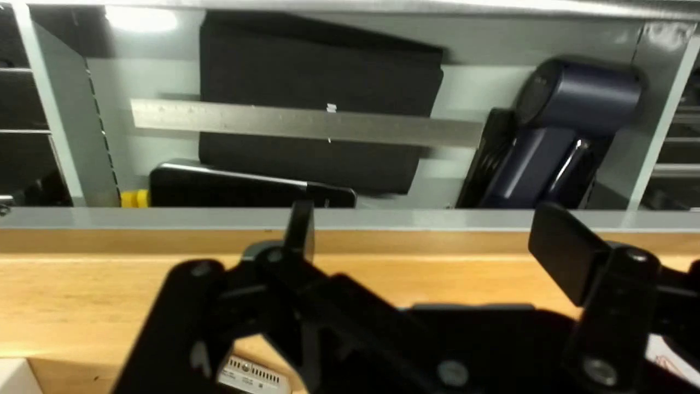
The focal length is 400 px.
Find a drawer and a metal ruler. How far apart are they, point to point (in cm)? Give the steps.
Drawer: pixel (70, 103), depth ≈ 34.5 cm
Metal ruler: pixel (307, 124), depth ≈ 34.6 cm
Gap in the image plane ≈ 20.3 cm
Depth gap = 34.6 − 34.5 = 0.1 cm
Total distance = √(gap in the image plane² + depth gap²) = √(20.3² + 0.1²) = 20.3 cm
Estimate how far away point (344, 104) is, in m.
0.34
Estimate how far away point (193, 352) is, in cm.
8.0
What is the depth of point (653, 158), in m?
0.36
